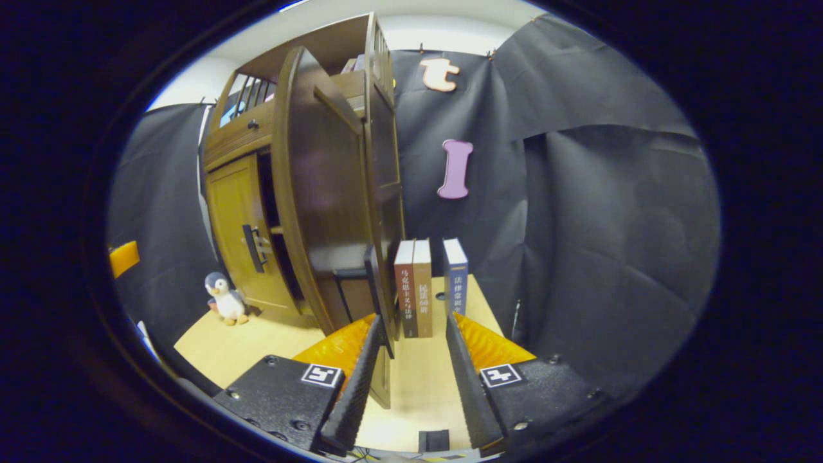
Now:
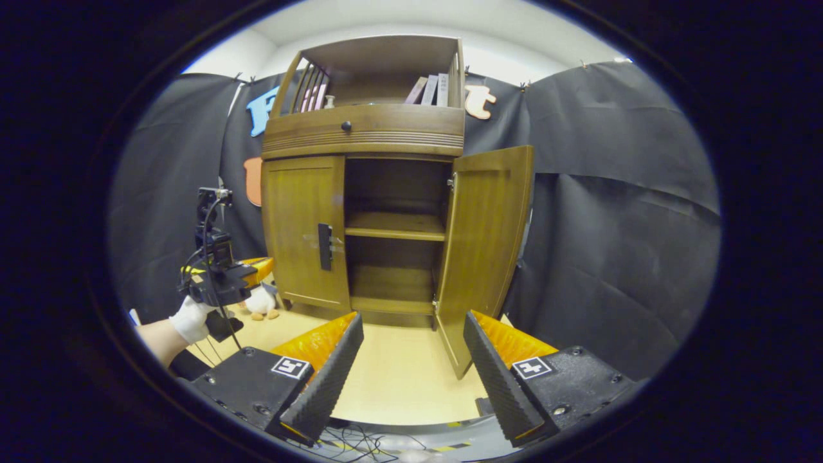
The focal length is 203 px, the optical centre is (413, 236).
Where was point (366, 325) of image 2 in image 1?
[318, 334]
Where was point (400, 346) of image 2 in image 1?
hidden
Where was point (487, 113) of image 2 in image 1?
[451, 84]
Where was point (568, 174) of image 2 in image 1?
[556, 131]
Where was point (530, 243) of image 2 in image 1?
[528, 224]
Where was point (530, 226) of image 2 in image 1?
[526, 204]
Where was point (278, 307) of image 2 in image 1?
[247, 313]
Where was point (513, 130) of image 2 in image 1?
[488, 99]
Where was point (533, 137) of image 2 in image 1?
[510, 102]
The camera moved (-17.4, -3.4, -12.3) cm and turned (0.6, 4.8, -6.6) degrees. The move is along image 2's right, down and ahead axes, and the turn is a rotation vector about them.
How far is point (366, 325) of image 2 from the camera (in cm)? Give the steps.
Same point in image 1: (318, 334)
Lens distortion: too large to triangulate
Depth ~ 51.9 cm
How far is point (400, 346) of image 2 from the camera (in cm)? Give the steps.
Same point in image 1: hidden, so can't triangulate
Depth ~ 45.5 cm
